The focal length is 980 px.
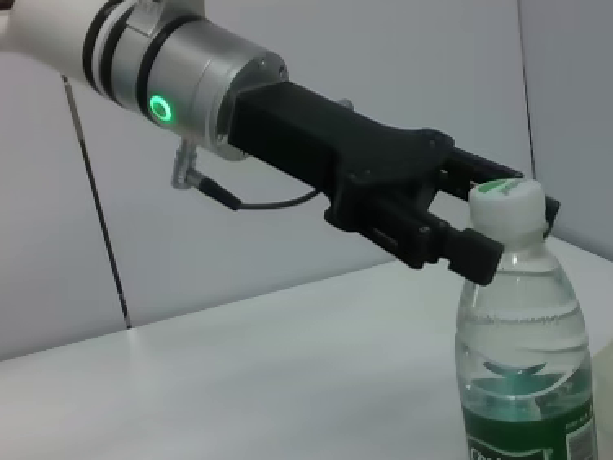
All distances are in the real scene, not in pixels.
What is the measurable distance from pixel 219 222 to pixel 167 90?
0.411 metres

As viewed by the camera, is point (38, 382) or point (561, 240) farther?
point (561, 240)

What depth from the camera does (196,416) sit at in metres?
0.679

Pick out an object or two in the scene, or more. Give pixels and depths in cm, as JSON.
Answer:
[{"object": "white cap", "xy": [504, 201], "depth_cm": 40.2}]

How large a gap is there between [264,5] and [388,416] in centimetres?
38.4

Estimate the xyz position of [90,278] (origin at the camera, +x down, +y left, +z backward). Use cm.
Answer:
(4.2, 18.4, -86.3)

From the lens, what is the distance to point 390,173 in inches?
16.71

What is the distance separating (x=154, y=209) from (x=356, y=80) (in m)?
0.209

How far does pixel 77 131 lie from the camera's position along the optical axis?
0.831m

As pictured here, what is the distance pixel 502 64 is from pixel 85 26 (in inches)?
20.21

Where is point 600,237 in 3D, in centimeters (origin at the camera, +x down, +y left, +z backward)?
(0.6, -25.8, -85.2)

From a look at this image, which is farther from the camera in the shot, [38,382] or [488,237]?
[38,382]

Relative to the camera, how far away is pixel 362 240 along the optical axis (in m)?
0.922

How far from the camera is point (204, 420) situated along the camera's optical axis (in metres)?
0.671

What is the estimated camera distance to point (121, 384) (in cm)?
75.6

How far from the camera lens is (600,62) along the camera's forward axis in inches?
30.93

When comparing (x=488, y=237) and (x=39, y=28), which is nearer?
(x=488, y=237)

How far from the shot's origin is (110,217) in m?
0.855
